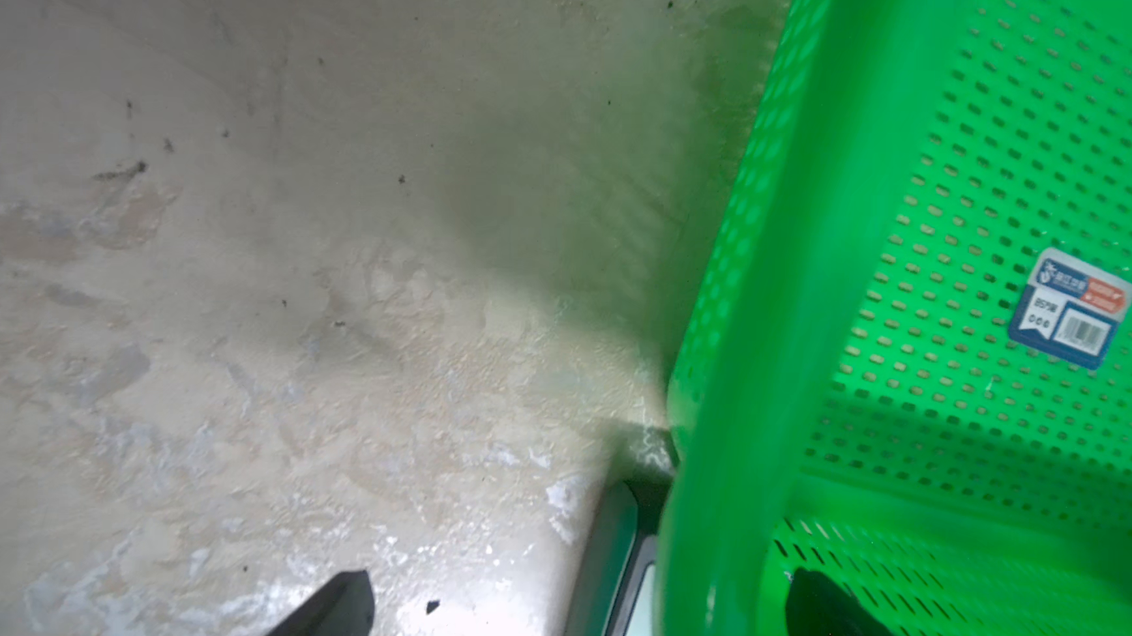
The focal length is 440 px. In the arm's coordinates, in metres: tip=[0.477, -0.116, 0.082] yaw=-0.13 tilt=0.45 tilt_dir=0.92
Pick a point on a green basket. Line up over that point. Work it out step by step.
Green basket: at (990, 116)
Spot straight below the gripper: (541, 485)
Offset right in the image: about 0.162 m
Offset up in the image: about 0.122 m
Image right, in the arm's axes = (cos(yaw), sin(yaw)) = (cos(-0.13), sin(-0.13)) = (0.992, -0.130)
Image up, in the arm's axes = (-sin(yaw), cos(yaw)) = (0.130, 0.992)
Move = offset right * image right + offset up * image up = 0.162 * (0.992, -0.130) + 0.122 * (0.130, 0.992) = (0.177, 0.100) m
New position = tip + move = (0.477, -0.116) + (0.177, 0.100) = (0.654, -0.016) m
Length of the move = sqrt(0.177^2 + 0.100^2) = 0.203 m
Lined up already (within 0.02 m)? 0.203 >= 0.02, so no
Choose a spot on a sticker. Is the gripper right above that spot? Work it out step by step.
Sticker: at (1077, 301)
Spot straight below the gripper: (541, 485)
Offset right in the image: about 0.212 m
Offset up in the image: about 0.060 m
Image right, in the arm's axes = (cos(yaw), sin(yaw)) = (cos(-0.13), sin(-0.13)) = (0.992, -0.130)
Image up, in the arm's axes = (-sin(yaw), cos(yaw)) = (0.130, 0.992)
Move = offset right * image right + offset up * image up = 0.212 * (0.992, -0.130) + 0.060 * (0.130, 0.992) = (0.218, 0.032) m
New position = tip + move = (0.477, -0.116) + (0.218, 0.032) = (0.695, -0.084) m
Length of the move = sqrt(0.218^2 + 0.032^2) = 0.220 m
Lined up (within 0.02 m)? 0.220 >= 0.02, so no
